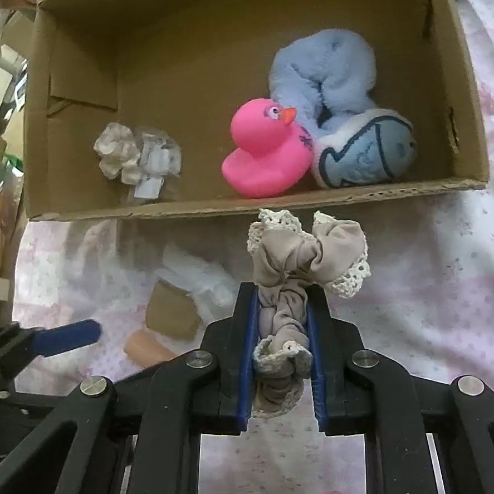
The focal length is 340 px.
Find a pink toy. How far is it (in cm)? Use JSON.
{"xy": [274, 155], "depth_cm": 16.1}
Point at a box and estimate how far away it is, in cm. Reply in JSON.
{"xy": [169, 31], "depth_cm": 26.8}
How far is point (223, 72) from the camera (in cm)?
24.9
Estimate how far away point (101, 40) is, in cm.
26.8
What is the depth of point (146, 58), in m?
0.279
